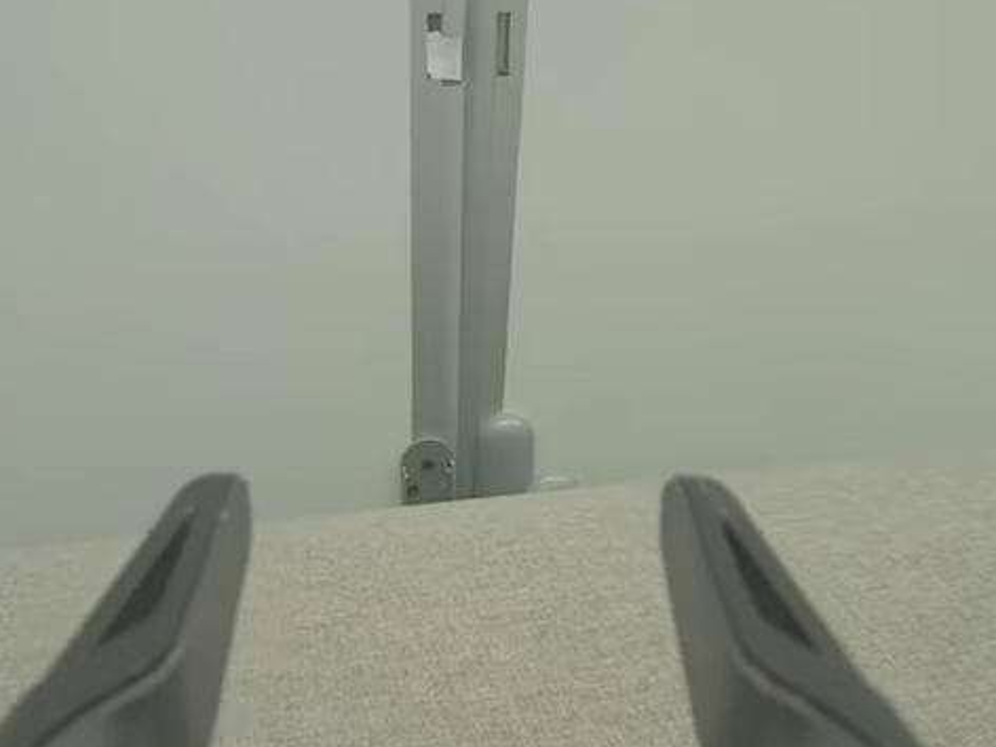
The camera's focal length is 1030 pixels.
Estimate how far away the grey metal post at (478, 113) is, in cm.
63.5
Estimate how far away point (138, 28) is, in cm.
53.6
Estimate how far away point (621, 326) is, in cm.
69.7
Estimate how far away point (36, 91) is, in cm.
53.9
